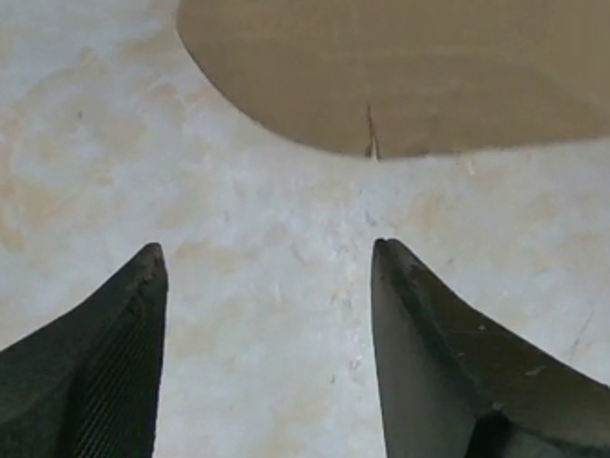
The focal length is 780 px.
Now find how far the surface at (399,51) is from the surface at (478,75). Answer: approx. 1.1 in
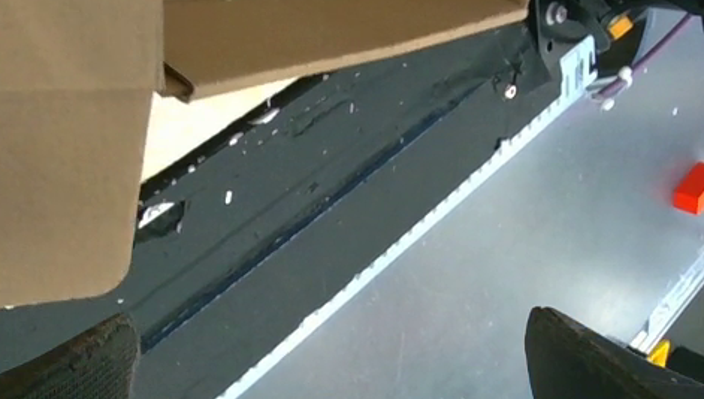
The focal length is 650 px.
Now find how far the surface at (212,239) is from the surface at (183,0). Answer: approx. 4.1 in
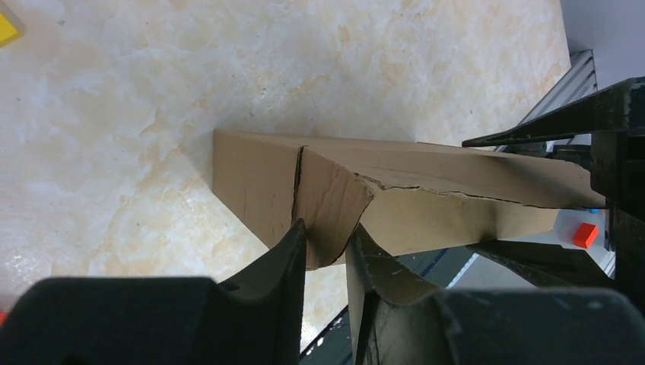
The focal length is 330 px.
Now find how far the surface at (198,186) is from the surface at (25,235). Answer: approx. 5.1 in
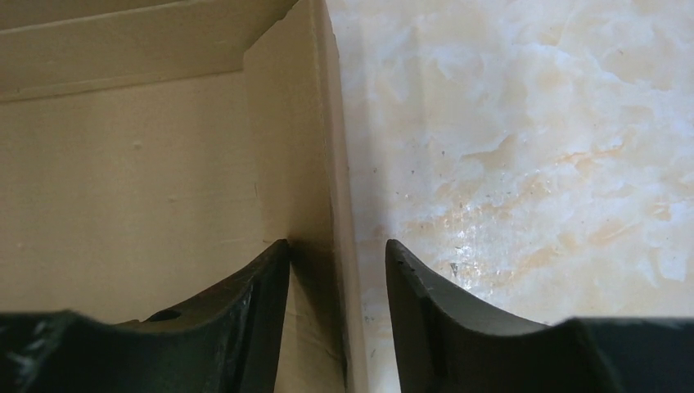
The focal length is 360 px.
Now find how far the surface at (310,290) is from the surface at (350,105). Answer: approx. 3.8 in
